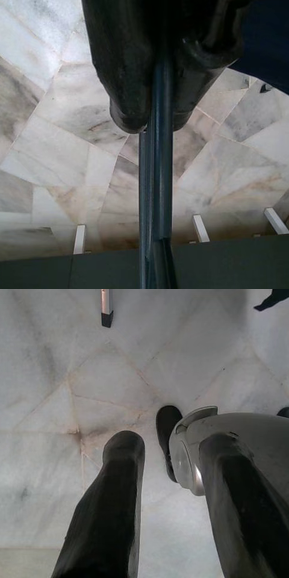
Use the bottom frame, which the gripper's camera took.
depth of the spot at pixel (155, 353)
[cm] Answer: 57.9 cm
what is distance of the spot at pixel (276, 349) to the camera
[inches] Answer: 22.7 in
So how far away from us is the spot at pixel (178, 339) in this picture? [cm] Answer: 57.4 cm
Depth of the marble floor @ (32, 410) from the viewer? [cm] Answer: 60.2 cm
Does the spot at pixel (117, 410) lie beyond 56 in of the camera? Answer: no
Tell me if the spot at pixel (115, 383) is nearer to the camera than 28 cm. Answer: no
